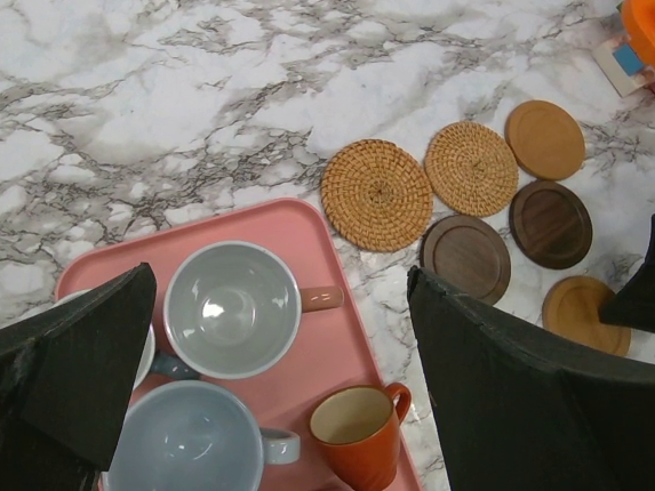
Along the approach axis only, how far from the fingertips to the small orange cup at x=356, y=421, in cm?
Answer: 1.7 centimeters
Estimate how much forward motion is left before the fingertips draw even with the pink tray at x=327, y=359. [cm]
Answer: 6.8 centimeters
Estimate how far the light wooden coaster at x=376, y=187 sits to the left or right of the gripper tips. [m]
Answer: 0.078 meters to the right
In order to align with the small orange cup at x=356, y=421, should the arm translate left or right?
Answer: right
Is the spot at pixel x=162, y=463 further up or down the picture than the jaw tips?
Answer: down
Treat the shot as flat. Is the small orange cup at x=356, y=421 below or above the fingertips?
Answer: below
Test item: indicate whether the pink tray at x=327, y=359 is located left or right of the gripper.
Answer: right
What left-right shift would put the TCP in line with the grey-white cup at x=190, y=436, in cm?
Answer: 6.6 centimeters to the left
